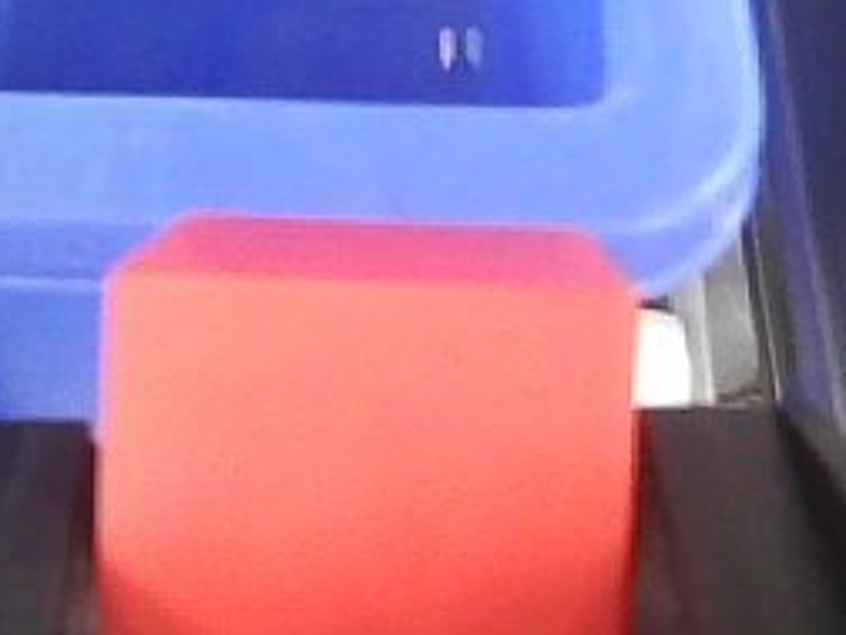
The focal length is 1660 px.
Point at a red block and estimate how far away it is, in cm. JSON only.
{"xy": [360, 509], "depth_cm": 10.0}
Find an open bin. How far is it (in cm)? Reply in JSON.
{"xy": [125, 166], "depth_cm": 18.1}
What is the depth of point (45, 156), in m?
0.182
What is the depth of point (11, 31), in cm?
39.5
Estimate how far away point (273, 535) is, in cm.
10.0
